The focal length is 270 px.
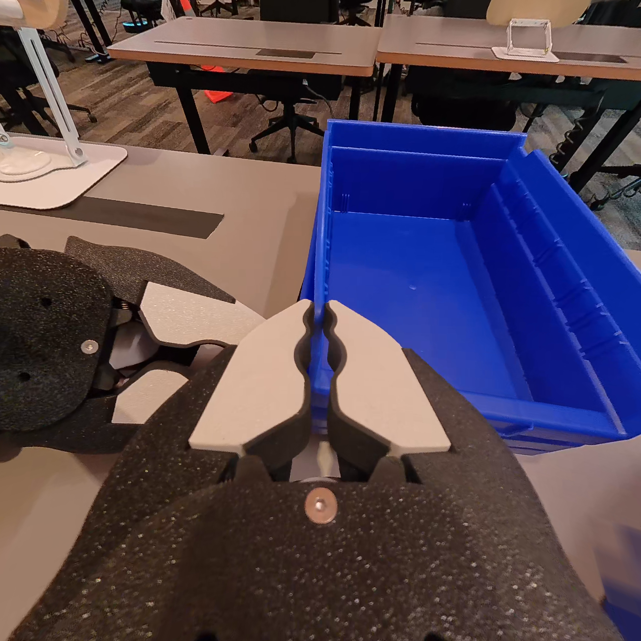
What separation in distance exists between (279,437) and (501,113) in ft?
6.36

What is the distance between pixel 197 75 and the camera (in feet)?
4.23

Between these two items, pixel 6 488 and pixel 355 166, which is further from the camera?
pixel 355 166

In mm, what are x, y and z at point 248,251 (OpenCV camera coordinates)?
(-82, -78, 304)

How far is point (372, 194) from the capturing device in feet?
1.10

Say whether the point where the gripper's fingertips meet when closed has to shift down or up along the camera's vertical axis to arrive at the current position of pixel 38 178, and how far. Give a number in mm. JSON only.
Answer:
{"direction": "up", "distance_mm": 188}

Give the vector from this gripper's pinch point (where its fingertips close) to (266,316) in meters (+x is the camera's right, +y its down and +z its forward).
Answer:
(-0.051, 0.006, 0.111)

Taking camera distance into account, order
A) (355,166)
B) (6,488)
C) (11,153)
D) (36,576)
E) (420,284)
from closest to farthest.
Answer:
(36,576) → (6,488) → (420,284) → (355,166) → (11,153)

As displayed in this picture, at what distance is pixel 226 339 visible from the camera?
0.458 ft

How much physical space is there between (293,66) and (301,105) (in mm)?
1922

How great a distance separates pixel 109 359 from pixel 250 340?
8.4cm

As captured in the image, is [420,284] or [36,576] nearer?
[36,576]

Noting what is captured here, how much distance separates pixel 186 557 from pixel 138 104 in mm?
3874

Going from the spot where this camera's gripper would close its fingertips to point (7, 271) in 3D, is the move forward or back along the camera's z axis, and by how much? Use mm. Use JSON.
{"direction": "back", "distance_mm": 41}

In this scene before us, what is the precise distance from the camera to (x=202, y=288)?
0.14m

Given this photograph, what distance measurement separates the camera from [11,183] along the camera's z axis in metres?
0.36

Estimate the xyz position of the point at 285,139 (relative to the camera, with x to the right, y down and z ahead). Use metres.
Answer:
(-0.295, -1.546, 2.296)

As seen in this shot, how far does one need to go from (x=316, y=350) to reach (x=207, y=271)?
0.651 ft

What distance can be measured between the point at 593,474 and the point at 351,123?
36.3 centimetres

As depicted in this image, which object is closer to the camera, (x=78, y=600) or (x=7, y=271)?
(x=78, y=600)

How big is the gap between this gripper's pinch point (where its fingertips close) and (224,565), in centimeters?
11.3

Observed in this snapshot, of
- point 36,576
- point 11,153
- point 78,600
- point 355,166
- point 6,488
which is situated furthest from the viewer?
point 11,153

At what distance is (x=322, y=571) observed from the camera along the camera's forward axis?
0.138 ft

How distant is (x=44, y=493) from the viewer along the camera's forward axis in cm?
17.3

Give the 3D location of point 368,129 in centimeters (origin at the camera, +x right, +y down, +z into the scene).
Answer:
(5.1, -20.3, 28.5)

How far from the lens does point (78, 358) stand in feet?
0.37

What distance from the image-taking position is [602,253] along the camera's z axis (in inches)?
7.47
